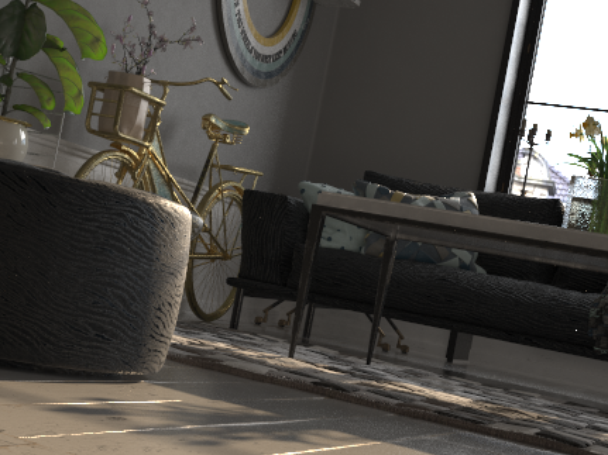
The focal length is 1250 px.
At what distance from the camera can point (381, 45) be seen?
265 inches

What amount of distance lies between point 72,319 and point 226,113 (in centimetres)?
381

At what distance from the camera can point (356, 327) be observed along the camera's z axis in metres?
6.58

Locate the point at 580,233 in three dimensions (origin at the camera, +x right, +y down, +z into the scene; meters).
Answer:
(0.71, 0.01, 3.30)

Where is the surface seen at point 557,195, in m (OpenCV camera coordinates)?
(7.35, -0.95, 37.43)

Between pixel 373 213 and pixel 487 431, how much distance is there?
992mm

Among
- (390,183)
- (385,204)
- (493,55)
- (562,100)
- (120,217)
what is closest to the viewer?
(120,217)

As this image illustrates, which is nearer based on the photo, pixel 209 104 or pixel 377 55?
pixel 209 104

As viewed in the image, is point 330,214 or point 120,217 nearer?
point 120,217

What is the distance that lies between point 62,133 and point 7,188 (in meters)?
2.63

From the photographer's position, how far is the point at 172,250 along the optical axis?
2237mm

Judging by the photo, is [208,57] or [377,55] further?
[377,55]

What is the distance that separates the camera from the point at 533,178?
124 ft

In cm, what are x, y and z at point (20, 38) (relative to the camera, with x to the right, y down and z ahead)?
(-87, -58, 378)

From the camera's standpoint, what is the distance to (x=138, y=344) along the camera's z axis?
2.18 metres

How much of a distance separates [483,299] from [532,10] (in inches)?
98.9

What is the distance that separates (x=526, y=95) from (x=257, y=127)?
147 centimetres

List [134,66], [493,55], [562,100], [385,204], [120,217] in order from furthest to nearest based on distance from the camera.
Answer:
1. [562,100]
2. [493,55]
3. [134,66]
4. [385,204]
5. [120,217]

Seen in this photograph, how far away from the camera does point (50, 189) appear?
2028mm

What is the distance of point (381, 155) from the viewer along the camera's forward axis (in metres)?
6.65

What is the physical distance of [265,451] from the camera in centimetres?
169

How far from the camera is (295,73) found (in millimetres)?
6463

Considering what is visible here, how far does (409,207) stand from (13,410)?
203 centimetres
